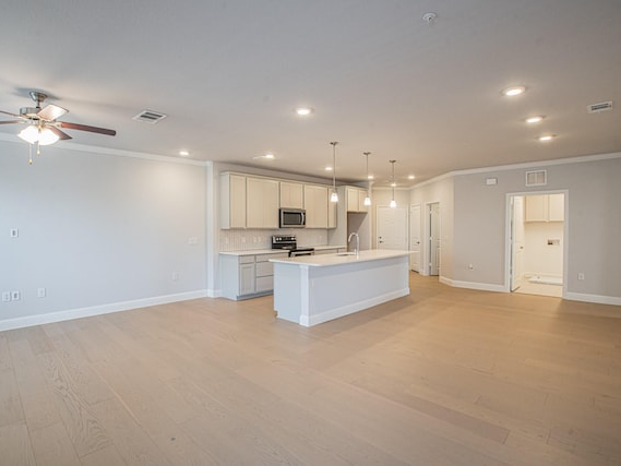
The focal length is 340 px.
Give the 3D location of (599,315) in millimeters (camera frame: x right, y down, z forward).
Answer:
(4373, 1257, 5395)

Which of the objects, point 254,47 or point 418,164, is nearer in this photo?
point 254,47

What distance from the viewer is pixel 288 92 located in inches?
123

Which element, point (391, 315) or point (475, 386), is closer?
point (475, 386)

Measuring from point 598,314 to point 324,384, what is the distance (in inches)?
194

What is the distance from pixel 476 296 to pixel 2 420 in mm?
7001

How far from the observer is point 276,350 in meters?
3.80

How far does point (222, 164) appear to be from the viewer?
6.64 metres

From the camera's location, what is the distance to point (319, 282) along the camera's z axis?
16.0 feet

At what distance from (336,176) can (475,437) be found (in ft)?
22.0

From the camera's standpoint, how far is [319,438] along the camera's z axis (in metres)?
2.27

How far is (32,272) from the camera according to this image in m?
4.67

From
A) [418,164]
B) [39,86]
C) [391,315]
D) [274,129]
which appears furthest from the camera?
[418,164]

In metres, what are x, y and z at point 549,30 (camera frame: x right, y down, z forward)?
(1.46, -1.25, 2.18)

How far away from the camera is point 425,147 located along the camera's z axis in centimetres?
539

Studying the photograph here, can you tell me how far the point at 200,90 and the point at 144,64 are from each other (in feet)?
1.84

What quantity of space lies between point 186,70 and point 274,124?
5.08ft

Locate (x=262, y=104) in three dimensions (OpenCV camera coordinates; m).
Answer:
(-0.48, -1.28, 3.42)

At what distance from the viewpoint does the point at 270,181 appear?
7.11 meters

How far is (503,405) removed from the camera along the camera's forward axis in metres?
2.71

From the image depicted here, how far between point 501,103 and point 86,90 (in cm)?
389

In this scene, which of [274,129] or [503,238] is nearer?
[274,129]

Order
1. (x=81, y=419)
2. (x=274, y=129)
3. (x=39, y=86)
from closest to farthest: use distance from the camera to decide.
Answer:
(x=81, y=419), (x=39, y=86), (x=274, y=129)
